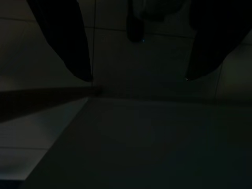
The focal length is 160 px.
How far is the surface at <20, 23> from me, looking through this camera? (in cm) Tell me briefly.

I'd say 58.5 centimetres.

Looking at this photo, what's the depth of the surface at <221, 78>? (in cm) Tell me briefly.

Close to 66.0 centimetres.

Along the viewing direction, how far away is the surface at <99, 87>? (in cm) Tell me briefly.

63.6 centimetres or so.

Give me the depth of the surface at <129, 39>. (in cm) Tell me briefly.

Around 61.2 centimetres.

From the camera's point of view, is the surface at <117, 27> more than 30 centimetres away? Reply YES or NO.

YES

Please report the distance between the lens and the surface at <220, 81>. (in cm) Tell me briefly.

It's about 66.3 centimetres away.

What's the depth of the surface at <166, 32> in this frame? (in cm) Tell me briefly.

About 60.6 centimetres from the camera.

